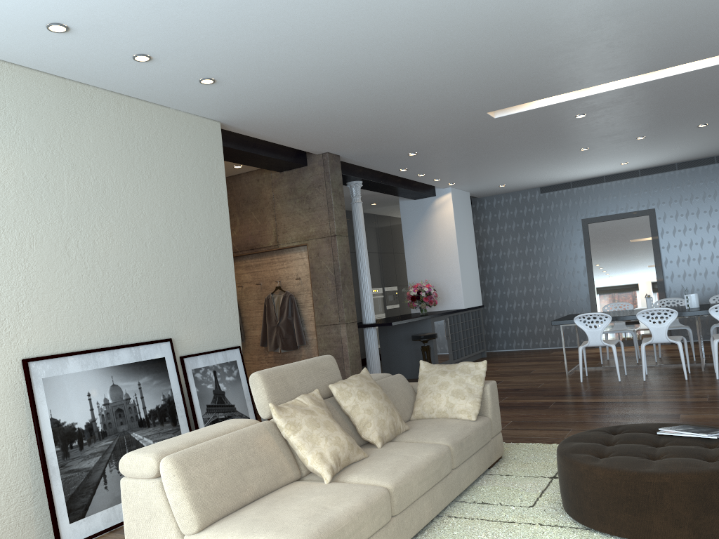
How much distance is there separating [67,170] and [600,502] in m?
3.80

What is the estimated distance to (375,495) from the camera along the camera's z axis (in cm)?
291

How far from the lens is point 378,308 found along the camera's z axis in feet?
41.3

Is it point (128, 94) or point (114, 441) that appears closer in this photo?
point (114, 441)

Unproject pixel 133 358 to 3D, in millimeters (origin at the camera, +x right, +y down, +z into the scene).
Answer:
(-1611, 634, 4445)

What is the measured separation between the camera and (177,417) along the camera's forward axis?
462 centimetres

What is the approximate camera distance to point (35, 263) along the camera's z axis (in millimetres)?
3919

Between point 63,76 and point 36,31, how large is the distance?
692mm

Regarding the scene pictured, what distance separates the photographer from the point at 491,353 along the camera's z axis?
38.6ft

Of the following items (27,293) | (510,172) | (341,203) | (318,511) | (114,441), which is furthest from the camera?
(510,172)

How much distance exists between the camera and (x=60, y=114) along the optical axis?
420cm

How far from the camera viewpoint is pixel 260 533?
2520 millimetres

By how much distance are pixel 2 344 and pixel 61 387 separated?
45cm

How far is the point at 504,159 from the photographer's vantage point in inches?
340

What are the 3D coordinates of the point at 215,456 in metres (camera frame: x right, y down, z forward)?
(-0.67, 0.87, 2.89)

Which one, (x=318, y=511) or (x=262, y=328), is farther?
(x=262, y=328)

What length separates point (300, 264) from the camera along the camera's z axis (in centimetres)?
747

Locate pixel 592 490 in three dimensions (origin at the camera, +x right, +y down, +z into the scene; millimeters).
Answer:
(1141, 1083, 3053)

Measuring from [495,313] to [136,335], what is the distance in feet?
28.3

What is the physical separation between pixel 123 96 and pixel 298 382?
2.62m

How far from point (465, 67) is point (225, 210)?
2367mm

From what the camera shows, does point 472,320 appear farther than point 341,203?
Yes

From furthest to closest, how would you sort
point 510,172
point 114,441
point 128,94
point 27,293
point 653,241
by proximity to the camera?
point 653,241
point 510,172
point 128,94
point 114,441
point 27,293
